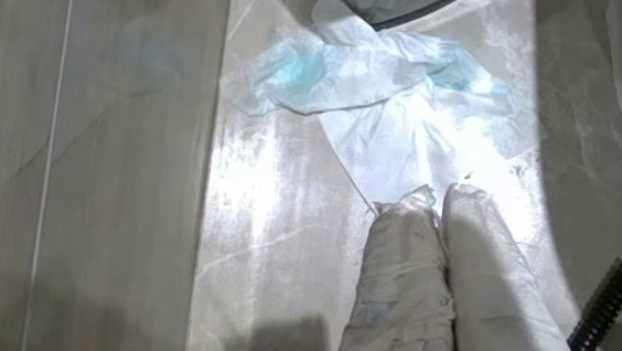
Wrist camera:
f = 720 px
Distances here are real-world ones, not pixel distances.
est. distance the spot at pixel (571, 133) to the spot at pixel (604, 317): 6.8 inches.
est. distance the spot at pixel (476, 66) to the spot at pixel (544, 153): 4.0 inches.
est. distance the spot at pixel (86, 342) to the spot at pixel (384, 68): 13.9 inches.
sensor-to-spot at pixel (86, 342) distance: 16.5 inches.
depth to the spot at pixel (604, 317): 24.6 inches.
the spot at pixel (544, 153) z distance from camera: 25.6 inches.
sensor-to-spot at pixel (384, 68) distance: 25.3 inches.
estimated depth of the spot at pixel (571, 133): 25.7 inches.
